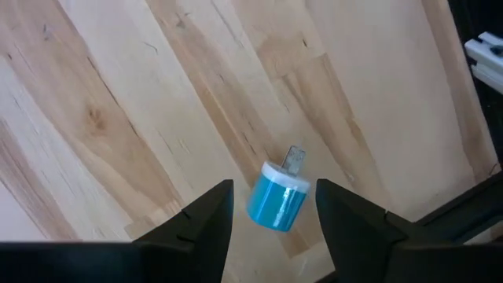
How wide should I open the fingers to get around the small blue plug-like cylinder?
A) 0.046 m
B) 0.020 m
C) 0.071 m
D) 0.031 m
D)

